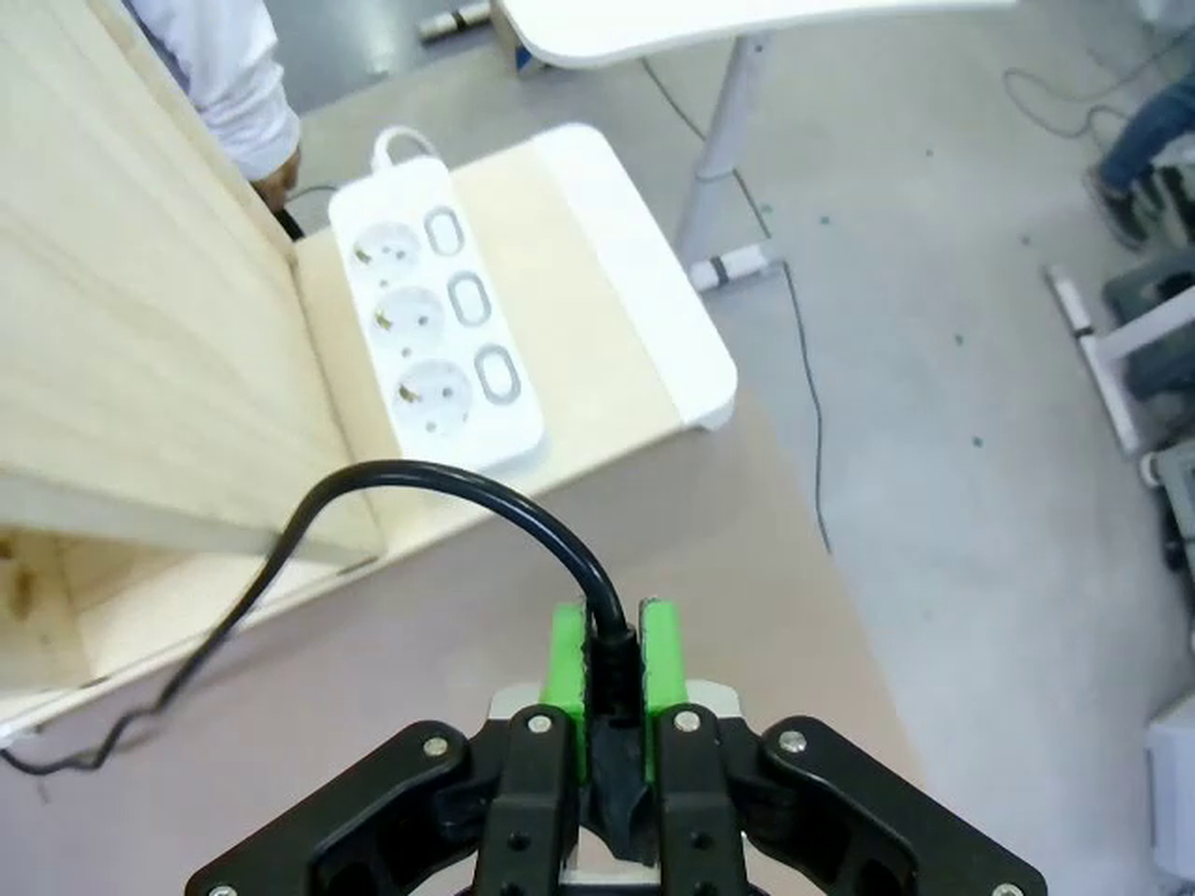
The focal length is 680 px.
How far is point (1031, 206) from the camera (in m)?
1.530
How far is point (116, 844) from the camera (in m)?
0.333
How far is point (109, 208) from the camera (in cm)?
14.6
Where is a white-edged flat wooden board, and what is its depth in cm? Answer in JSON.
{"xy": [626, 280], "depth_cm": 36.4}
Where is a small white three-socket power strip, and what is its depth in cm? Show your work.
Pixel: (439, 318)
Opposite edges: (359, 326), (492, 281)
Size in the image = √((492 − 359)² + (326 − 281)²) = 140 px
Physical size ≈ 7.0 cm
Depth = focal length × physical size ÷ size in the image = 680 × 7.0 ÷ 140 = 34.0 cm
